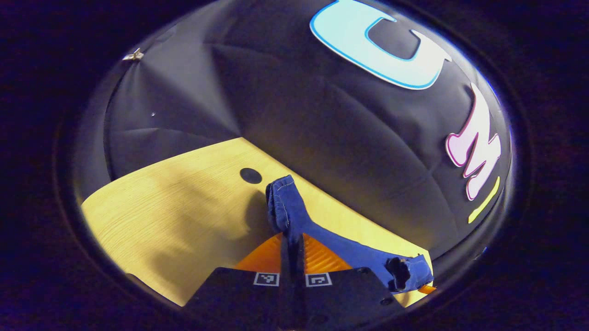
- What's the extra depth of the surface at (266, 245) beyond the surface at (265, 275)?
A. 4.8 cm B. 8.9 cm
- A. 4.8 cm
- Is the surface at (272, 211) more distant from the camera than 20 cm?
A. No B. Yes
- A. No
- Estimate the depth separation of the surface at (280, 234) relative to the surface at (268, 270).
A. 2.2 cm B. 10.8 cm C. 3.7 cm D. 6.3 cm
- D. 6.3 cm
